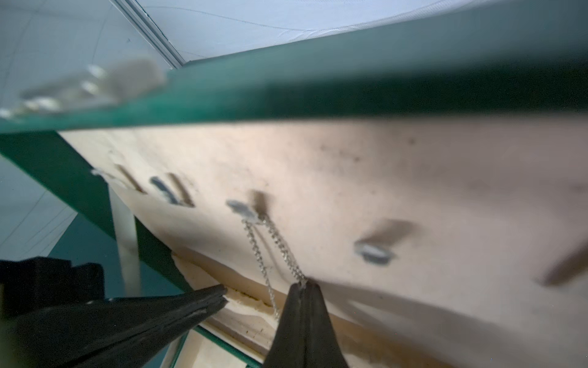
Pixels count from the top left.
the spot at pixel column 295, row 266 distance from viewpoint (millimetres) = 83
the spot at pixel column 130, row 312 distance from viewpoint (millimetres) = 97
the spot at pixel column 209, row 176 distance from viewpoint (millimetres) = 65
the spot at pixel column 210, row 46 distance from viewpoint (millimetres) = 554
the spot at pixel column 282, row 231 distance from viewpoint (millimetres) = 70
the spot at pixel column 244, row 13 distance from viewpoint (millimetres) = 448
